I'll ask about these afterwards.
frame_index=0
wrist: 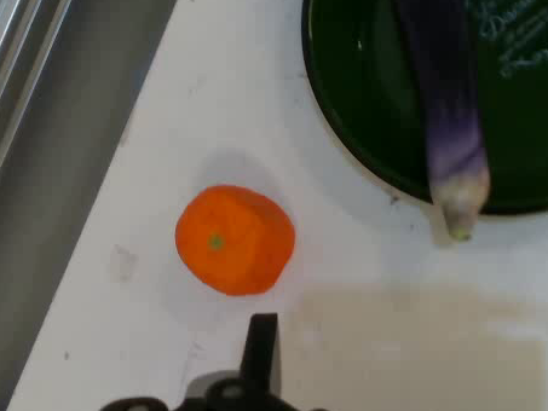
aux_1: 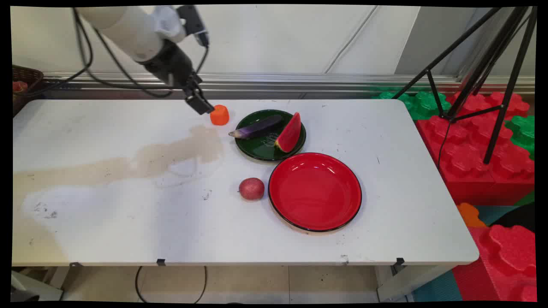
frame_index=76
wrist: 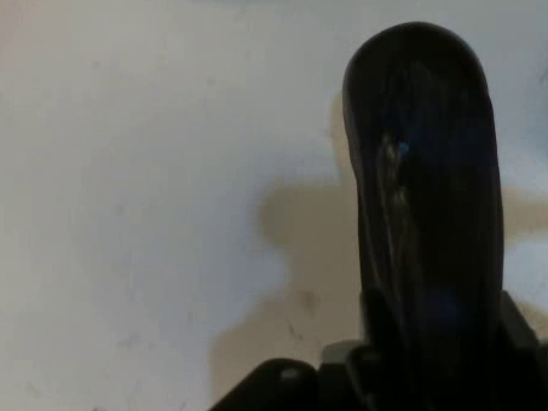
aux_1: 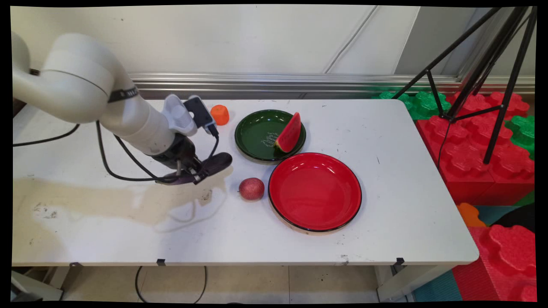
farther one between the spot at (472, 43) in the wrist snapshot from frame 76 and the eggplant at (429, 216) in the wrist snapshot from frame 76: The spot at (472, 43) in the wrist snapshot from frame 76
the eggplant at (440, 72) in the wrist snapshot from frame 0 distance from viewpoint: 0.39 m
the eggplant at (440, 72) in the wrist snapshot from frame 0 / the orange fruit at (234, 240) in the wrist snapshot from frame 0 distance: 0.14 m
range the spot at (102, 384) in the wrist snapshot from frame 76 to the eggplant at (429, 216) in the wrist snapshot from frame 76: 0.19 m
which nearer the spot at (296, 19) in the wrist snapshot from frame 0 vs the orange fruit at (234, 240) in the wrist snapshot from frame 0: The orange fruit at (234, 240) in the wrist snapshot from frame 0
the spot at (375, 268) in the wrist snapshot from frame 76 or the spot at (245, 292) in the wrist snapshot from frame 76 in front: The spot at (375, 268) in the wrist snapshot from frame 76
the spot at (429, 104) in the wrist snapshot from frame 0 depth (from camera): 0.39 m
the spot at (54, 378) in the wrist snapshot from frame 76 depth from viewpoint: 0.31 m
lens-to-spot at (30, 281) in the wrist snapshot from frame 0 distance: 0.68 m
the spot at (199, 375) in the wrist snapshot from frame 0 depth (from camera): 0.45 m
